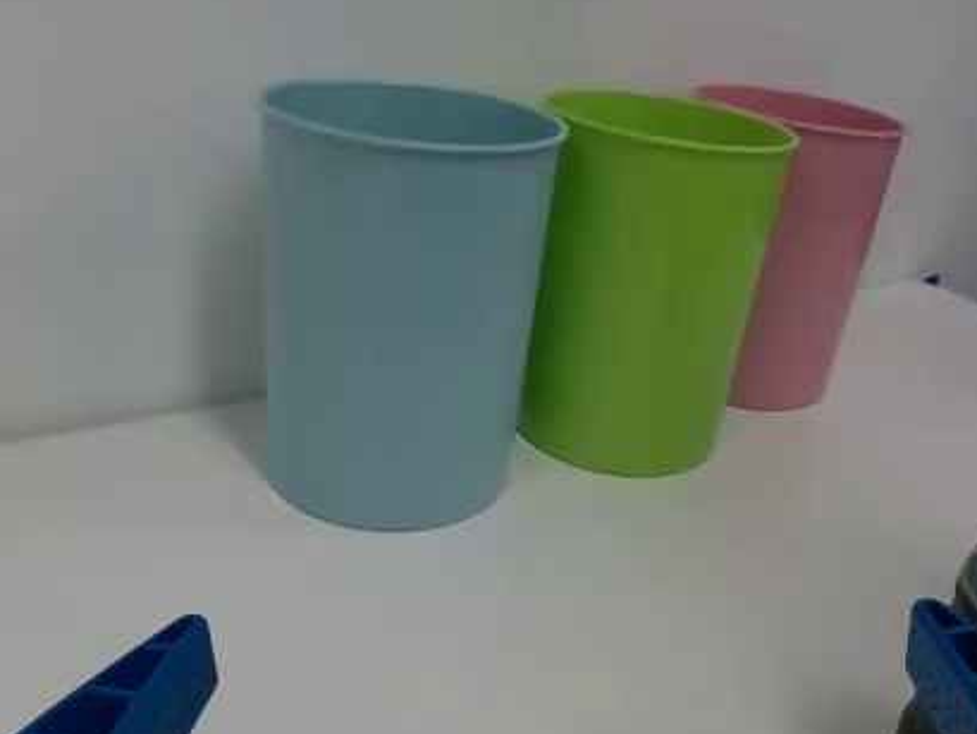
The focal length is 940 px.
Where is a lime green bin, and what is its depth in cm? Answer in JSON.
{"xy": [655, 247], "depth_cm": 51.7}
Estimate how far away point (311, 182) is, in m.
0.423
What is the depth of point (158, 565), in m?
0.446
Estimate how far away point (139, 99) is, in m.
0.491
